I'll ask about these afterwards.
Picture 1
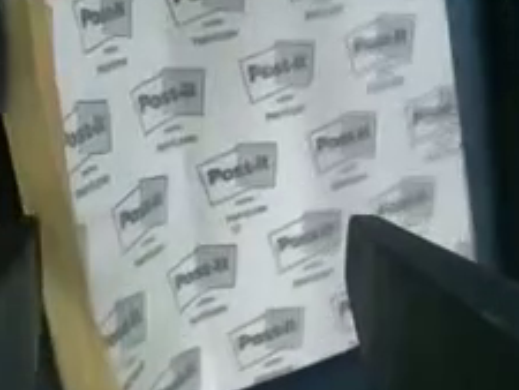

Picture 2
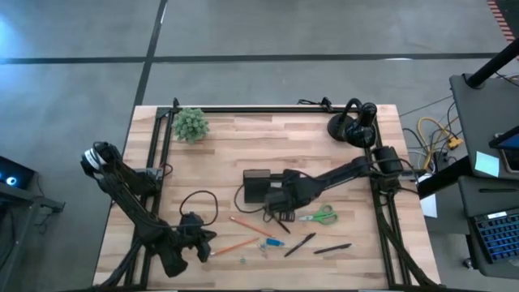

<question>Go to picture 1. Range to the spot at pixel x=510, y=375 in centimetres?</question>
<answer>around 7.6 cm</answer>
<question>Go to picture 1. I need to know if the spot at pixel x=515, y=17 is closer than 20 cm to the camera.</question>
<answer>yes</answer>
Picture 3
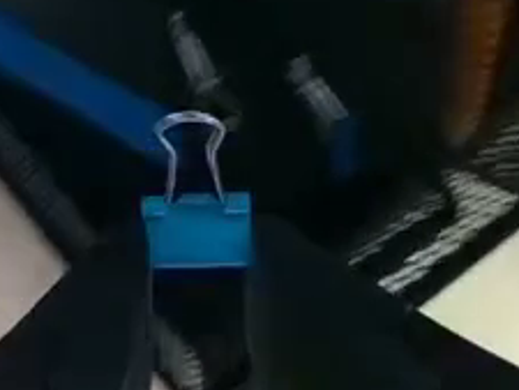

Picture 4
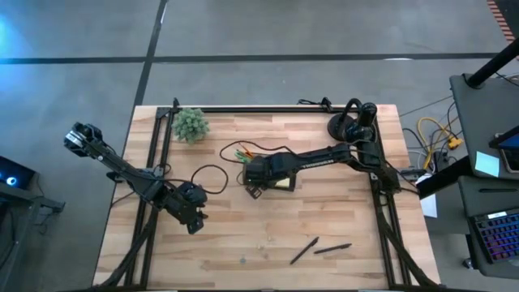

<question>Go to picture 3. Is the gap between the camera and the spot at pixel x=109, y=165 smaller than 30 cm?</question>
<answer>yes</answer>
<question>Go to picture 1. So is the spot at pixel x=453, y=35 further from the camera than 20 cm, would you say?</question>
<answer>no</answer>
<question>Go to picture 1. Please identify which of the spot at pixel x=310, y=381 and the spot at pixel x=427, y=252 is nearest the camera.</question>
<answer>the spot at pixel x=427, y=252</answer>
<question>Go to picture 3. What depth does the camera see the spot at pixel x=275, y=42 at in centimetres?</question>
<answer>around 14.6 cm</answer>
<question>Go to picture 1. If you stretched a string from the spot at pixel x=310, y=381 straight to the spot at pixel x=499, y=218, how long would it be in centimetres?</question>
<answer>around 5.3 cm</answer>
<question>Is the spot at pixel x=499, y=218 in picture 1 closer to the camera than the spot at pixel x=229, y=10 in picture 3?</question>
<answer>no</answer>
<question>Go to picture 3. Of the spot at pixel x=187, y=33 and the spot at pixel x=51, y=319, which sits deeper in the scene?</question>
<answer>the spot at pixel x=187, y=33</answer>
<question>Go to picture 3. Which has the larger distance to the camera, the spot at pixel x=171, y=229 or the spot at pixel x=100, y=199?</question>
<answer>the spot at pixel x=100, y=199</answer>
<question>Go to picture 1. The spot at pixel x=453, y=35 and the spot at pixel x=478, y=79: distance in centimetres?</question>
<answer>around 1.1 cm</answer>
